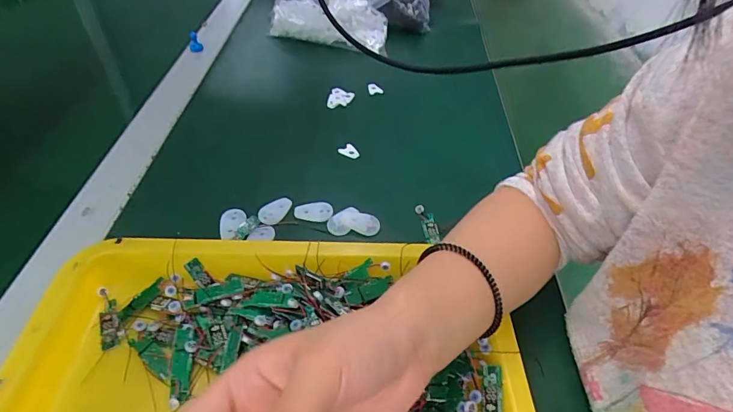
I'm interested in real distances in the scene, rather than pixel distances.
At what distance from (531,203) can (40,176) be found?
746 mm

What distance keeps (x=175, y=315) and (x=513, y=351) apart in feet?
0.796

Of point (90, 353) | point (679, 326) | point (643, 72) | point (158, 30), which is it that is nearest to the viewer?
point (679, 326)

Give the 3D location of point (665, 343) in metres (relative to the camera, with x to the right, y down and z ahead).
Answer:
(0.161, 0.074, 0.235)

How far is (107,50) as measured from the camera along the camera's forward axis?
1.220 m

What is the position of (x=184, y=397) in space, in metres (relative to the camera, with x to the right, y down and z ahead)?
(-0.120, 0.126, 0.287)

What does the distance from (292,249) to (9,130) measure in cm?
56.2

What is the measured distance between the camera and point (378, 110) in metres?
0.578

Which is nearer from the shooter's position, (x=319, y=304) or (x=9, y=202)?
(x=319, y=304)

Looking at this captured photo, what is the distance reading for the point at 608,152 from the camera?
10.28 inches

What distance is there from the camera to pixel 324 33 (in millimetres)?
686

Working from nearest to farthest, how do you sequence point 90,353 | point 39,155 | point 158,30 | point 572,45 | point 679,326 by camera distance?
point 679,326 < point 90,353 < point 39,155 < point 158,30 < point 572,45

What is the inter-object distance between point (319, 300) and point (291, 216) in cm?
12.9

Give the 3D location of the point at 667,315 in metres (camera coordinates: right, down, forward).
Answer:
(0.165, 0.060, 0.240)

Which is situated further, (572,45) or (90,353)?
(572,45)

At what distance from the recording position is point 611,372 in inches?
11.04

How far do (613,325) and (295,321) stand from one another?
8.31 inches

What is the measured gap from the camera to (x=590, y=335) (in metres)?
0.303

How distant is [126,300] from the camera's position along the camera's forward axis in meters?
0.344

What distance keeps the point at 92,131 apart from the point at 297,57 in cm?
36.0

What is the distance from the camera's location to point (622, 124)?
0.254 m

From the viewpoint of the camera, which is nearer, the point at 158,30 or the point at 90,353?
the point at 90,353

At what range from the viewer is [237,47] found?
0.642m
